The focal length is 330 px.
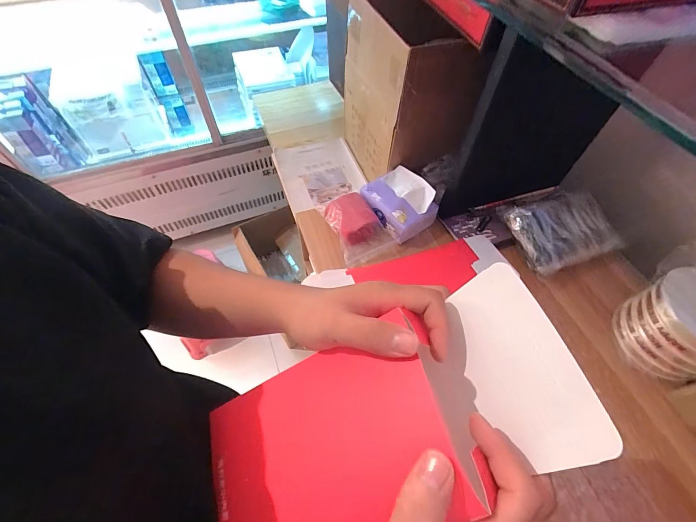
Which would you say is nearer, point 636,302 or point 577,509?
point 577,509

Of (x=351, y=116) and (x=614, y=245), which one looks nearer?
(x=614, y=245)

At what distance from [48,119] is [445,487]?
1.61 m

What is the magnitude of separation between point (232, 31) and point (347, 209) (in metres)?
0.86

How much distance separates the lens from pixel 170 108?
138.7 cm

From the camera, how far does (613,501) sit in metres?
0.44

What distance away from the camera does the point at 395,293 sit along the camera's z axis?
222mm

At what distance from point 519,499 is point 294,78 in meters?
1.41

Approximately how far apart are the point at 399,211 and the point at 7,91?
1.35m

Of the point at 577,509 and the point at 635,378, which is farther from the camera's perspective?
the point at 635,378

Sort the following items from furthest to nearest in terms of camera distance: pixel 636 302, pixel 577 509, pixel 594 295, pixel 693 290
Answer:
1. pixel 594 295
2. pixel 636 302
3. pixel 693 290
4. pixel 577 509

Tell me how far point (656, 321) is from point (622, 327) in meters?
0.05

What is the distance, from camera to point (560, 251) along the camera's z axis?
0.61 m

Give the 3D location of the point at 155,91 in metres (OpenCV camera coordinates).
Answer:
(-0.780, -0.685, 1.317)

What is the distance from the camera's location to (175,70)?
1.22 m

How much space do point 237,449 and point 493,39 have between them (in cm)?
57.8

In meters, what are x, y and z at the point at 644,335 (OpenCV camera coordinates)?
(0.464, 0.117, 0.510)

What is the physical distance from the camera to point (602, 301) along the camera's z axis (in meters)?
0.61

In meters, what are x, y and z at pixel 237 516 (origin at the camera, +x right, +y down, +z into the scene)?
(-0.076, 0.176, 0.225)

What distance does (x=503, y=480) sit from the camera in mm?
166

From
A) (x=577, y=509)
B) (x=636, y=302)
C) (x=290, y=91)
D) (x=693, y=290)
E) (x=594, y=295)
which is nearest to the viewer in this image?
(x=577, y=509)

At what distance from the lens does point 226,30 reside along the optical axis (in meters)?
1.06

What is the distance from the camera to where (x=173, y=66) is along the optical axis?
121.0cm
